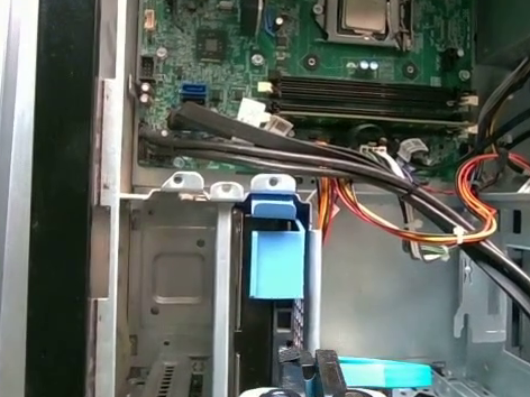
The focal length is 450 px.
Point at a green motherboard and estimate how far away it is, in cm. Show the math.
Location: (365, 2)
Opposite edges: (141, 32), (473, 36)
Apparent span = sqrt((473 - 141)^2 + (36 - 32)^2) = 332 px
Actual span: about 24.5 cm
Distance = focal length * actual span / apparent span = 450 * 24.5 / 332 = 33.2 cm
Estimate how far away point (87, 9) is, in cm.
14.6
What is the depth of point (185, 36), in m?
0.305
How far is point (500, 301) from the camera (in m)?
0.288
